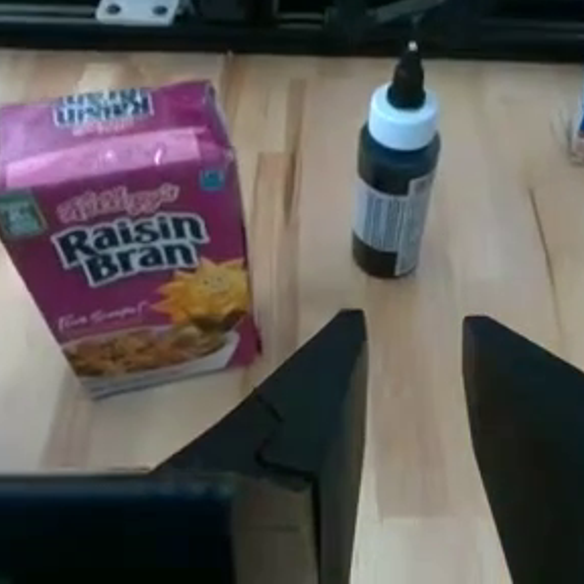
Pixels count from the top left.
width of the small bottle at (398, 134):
1.3 inches.
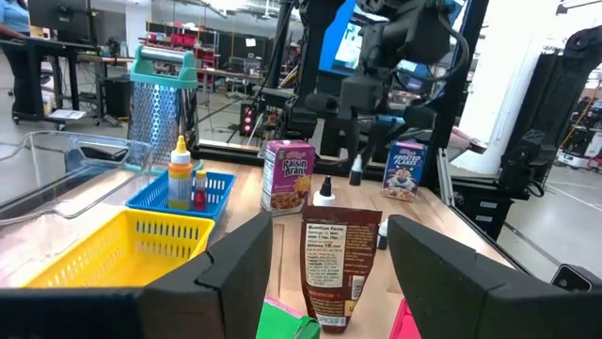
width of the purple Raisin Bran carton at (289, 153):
3.5 inches.
